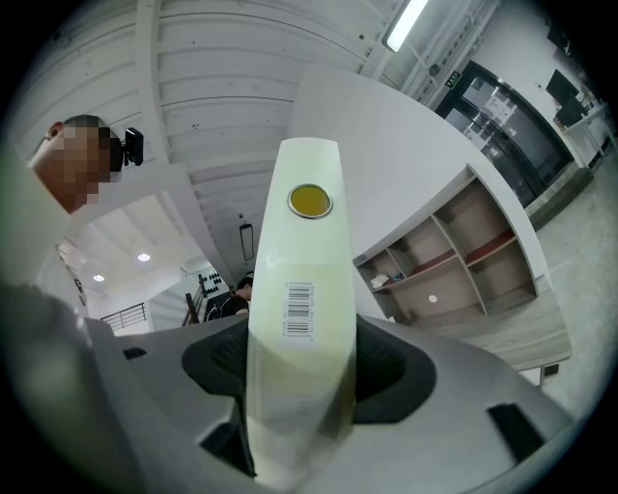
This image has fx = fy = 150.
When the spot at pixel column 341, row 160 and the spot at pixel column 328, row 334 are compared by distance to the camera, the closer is the spot at pixel column 328, row 334.
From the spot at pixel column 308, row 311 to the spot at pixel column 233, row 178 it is 209.1 centimetres.
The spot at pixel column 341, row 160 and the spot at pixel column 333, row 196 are 109.0 centimetres apart.
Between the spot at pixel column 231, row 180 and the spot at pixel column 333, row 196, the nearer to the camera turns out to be the spot at pixel column 333, row 196.
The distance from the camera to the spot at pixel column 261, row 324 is 7.3 centimetres.
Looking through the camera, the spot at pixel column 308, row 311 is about 7.7 centimetres away.
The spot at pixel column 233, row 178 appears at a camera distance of 169.3 centimetres.
